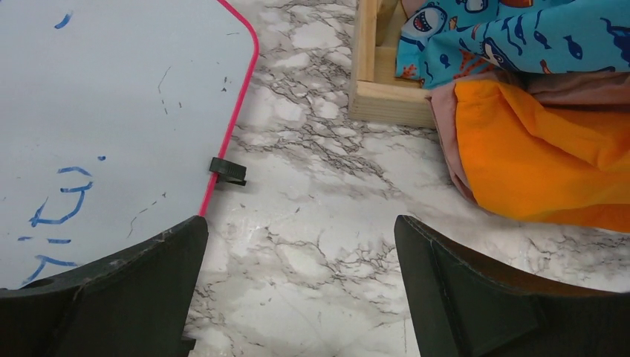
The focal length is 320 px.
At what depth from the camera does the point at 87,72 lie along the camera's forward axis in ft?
0.71

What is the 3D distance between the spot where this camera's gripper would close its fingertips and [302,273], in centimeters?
17.6

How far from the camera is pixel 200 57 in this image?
278mm

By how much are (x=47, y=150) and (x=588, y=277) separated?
19.05 inches

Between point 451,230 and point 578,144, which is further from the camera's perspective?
point 451,230

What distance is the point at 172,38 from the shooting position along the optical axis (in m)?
0.26

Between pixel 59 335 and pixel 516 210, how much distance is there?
31.4 centimetres

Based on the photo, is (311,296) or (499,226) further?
(499,226)

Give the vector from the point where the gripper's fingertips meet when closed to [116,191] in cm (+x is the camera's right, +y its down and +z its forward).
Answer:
(-13.9, -1.2, 8.2)

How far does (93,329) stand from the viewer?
0.236 ft

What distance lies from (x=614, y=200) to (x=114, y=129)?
38.9 cm

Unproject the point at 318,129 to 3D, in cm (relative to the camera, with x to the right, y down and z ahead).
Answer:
(0.0, -5.8, 35.2)

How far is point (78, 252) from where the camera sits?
0.21m

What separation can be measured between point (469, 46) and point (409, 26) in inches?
4.49

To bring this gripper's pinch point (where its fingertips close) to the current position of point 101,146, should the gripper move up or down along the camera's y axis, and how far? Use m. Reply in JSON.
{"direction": "up", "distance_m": 0.044}

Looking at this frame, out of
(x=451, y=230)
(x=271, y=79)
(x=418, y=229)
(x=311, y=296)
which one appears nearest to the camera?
(x=418, y=229)

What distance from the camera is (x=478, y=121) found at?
29.3 cm

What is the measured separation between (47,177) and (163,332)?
163 mm

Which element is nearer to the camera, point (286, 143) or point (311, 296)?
point (311, 296)

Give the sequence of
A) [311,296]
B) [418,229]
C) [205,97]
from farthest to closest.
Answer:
[311,296]
[205,97]
[418,229]

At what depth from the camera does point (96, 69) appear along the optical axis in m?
0.22

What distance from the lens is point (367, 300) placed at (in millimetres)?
309

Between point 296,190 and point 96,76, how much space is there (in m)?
0.19

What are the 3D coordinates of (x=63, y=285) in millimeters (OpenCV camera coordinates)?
(-57, 23, 71)

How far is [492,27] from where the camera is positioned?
0.24 m

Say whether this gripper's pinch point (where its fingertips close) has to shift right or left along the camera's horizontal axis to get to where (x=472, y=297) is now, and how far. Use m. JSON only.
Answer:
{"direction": "right", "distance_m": 0.045}

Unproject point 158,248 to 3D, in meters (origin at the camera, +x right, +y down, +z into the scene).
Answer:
(-0.051, 0.021, 0.102)
